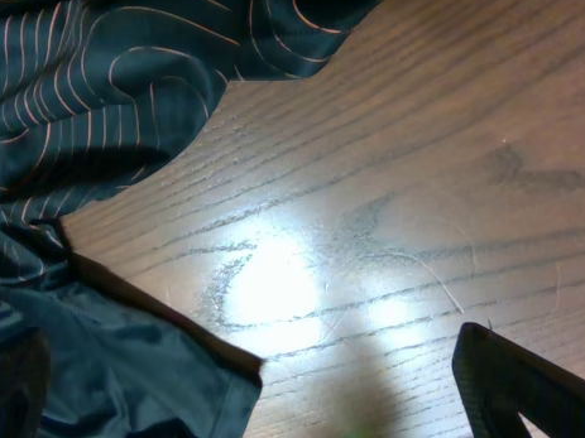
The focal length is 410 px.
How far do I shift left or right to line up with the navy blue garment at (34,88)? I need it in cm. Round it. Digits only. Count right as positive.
-11

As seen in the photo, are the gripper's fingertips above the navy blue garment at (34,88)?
no

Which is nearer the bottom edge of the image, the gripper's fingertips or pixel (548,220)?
the gripper's fingertips

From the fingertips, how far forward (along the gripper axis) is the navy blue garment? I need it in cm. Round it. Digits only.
13

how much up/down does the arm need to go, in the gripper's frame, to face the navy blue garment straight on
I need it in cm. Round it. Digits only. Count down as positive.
-4

